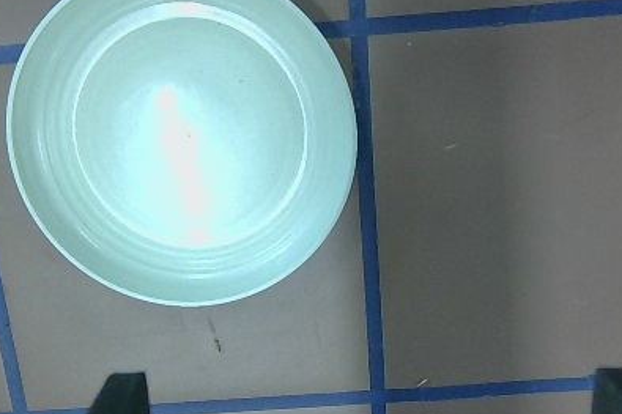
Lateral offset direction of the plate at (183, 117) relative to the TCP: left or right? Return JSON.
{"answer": "left"}
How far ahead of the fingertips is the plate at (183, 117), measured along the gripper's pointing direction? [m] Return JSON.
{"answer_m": 0.277}
